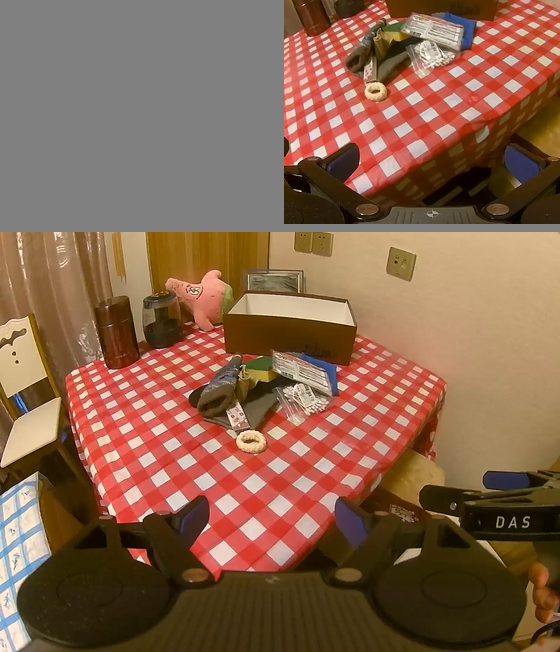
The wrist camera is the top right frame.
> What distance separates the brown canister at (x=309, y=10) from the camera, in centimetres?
Somewhere near 66.4 cm.
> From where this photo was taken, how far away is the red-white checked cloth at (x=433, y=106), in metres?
Roughly 0.418 m from the viewpoint.
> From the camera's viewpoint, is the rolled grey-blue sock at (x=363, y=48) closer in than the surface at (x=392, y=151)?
No
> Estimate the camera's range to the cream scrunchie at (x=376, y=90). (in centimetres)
Around 47.5 cm.
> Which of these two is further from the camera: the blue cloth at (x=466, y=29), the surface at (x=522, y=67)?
The blue cloth at (x=466, y=29) is further.
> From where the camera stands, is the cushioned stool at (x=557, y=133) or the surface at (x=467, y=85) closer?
Going with the surface at (x=467, y=85).
